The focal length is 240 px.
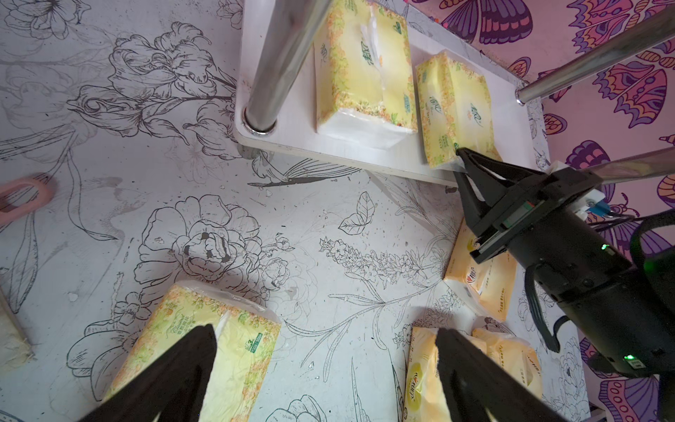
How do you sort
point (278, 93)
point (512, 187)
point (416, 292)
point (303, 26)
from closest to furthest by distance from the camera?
point (303, 26), point (278, 93), point (512, 187), point (416, 292)

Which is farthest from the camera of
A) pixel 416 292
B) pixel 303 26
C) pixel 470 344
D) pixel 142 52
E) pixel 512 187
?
pixel 416 292

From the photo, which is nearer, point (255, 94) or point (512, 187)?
point (255, 94)

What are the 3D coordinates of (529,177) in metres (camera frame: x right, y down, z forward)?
(0.173, -0.023, 0.201)

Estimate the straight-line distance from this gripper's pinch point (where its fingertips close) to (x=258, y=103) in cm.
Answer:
15.0

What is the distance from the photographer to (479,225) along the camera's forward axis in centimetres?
21.8

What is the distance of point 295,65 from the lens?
13.5cm

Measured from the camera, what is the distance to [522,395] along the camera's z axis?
63 millimetres

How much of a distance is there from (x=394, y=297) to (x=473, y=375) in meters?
0.247

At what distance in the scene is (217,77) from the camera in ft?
0.851

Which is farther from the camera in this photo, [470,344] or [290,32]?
[290,32]

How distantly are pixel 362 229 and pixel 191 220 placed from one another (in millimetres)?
194

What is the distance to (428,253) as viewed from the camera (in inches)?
13.80

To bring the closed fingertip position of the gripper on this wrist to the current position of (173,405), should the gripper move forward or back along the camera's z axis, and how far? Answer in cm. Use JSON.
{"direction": "back", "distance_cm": 1.9}

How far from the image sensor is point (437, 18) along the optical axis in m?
0.482

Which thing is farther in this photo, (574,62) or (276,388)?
(574,62)

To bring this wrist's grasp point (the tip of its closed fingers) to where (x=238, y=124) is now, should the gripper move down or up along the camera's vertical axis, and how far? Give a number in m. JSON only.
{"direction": "up", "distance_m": 0.114}

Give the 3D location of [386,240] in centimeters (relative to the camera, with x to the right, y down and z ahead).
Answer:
(8.0, 4.2, 32.1)

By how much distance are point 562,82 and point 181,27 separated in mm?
523

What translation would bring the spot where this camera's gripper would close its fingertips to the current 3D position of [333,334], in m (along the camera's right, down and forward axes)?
(0.007, 0.084, 0.172)

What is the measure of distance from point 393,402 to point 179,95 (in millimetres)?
403

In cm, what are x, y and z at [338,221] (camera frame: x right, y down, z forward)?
(1.5, 1.7, 29.4)

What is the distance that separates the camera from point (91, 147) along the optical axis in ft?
0.662

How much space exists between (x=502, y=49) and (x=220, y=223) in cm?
70.0

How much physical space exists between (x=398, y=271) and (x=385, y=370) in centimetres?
11.3

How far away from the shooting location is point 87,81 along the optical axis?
208 millimetres

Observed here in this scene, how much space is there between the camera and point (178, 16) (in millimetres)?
252
